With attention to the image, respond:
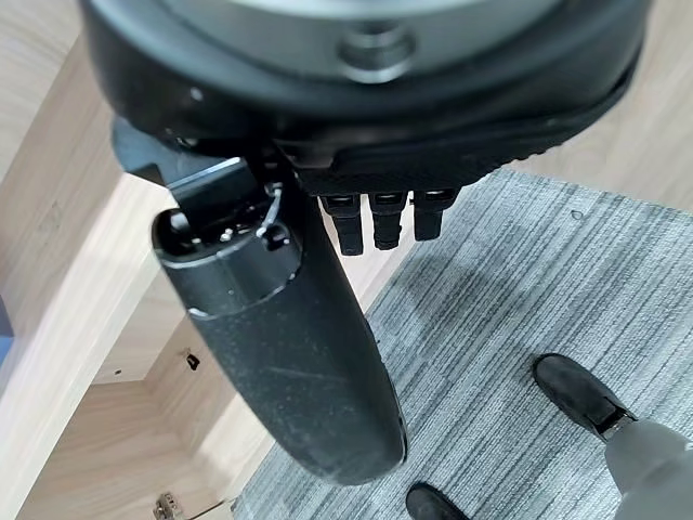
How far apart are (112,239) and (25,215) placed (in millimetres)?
179

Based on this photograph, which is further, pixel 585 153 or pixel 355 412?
pixel 585 153

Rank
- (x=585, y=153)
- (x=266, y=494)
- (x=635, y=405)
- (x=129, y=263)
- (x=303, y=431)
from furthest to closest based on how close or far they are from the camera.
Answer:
(x=266, y=494)
(x=635, y=405)
(x=585, y=153)
(x=129, y=263)
(x=303, y=431)

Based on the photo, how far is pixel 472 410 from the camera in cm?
55.1

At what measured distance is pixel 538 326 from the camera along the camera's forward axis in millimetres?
528

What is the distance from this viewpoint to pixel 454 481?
54.8cm

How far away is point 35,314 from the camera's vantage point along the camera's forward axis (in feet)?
1.05

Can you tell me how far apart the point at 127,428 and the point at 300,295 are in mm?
768

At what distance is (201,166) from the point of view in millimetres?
63

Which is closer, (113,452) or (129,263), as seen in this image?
(129,263)

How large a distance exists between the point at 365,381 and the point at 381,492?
2.082 feet

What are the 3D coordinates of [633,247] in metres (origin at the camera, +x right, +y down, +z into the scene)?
(0.429, -0.033, 0.489)

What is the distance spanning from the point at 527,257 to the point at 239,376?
1.898 ft

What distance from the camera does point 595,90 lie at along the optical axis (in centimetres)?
5.7

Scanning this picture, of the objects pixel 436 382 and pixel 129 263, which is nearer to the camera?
pixel 129 263

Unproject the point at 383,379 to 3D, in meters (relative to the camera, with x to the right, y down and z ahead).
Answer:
(0.011, 0.031, 0.093)

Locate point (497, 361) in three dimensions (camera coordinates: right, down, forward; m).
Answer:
(0.252, 0.151, 0.546)

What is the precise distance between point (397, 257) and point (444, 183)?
0.54 metres

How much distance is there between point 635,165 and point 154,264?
1.652 ft

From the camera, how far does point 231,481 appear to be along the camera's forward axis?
63.1cm

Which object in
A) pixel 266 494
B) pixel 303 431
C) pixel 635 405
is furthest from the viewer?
pixel 266 494

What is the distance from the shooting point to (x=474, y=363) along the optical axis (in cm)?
56.1

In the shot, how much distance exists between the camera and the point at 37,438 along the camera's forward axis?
11.42 inches
